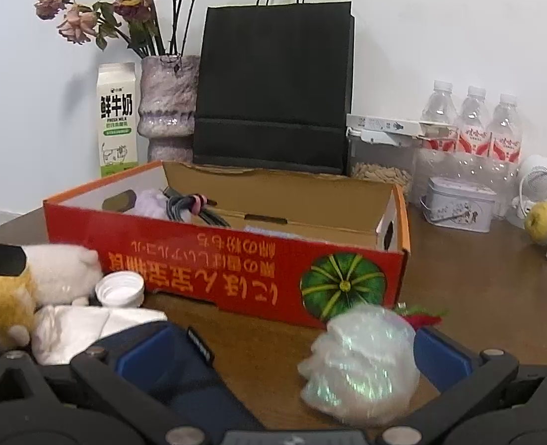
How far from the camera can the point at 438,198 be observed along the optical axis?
503 millimetres

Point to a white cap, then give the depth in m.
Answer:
(119,288), 0.271 m

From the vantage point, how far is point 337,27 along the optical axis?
48.4 cm

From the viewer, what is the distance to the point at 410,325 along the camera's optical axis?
0.199 meters

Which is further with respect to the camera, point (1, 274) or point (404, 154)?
point (404, 154)

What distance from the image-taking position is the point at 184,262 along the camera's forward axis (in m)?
0.273

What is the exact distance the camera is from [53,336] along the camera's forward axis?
0.199m

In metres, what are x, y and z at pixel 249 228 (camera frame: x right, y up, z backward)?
(-0.027, -0.007, -0.424)

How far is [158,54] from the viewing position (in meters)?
0.583

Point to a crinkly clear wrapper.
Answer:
[361,372]

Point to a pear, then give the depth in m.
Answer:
[542, 221], 0.422 m

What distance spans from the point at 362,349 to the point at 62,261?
23.0 cm

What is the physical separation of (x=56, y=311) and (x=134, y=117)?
458 mm

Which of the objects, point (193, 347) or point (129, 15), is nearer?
point (193, 347)

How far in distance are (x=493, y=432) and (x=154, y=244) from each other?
26.2 cm

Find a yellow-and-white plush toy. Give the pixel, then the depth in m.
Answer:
(21, 286), 0.214 m

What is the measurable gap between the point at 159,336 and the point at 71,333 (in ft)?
0.447

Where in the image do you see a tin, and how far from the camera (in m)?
[460,203], 0.491 m

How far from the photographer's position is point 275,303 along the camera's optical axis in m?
0.263

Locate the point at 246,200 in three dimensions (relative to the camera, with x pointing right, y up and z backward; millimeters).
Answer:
(-35, 29, -488)

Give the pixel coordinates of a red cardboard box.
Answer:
(244, 260)

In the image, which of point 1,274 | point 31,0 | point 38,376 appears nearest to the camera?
point 38,376

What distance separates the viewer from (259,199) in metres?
0.483
